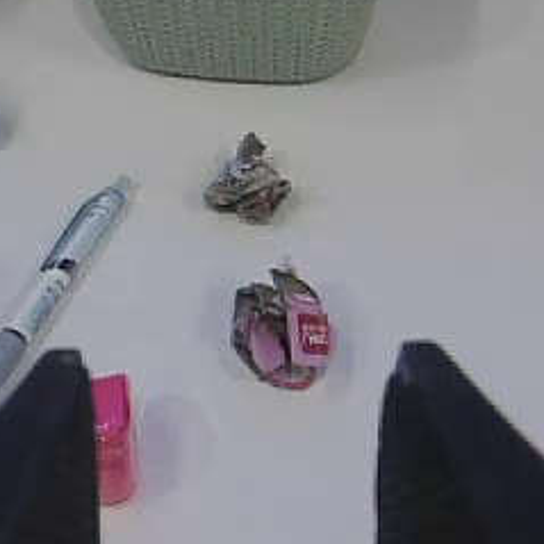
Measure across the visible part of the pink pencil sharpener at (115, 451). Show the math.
True size ≈ 4.3 cm
Endpoints: (112, 376), (118, 501)
Size in pixels = sqrt((118 - 112)^2 + (501 - 376)^2) = 125 px
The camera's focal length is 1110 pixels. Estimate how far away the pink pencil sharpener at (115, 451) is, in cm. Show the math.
Depth = focal length * true size / size in pixels = 1110 * 4.3 / 125 = 38.2 cm
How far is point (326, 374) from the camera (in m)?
0.426
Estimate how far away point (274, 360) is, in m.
0.416
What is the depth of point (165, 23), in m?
0.525
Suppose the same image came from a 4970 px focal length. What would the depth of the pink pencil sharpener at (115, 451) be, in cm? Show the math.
Depth = focal length * true size / size in pixels = 4970 * 4.3 / 125 = 171.0 cm
